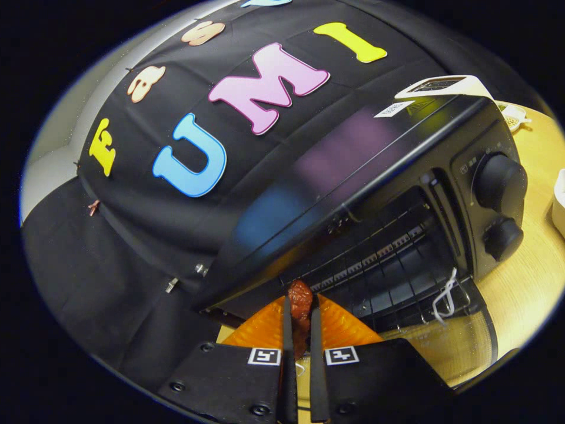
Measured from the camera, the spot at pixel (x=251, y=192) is 735 millimeters away.
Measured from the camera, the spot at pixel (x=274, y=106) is 572 millimeters away.
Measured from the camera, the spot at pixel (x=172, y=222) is 835 millimeters away.
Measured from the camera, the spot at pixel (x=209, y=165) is 701 millimeters away.
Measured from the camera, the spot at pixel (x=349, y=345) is 67 millimeters away.
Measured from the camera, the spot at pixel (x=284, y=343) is 74 millimeters away.
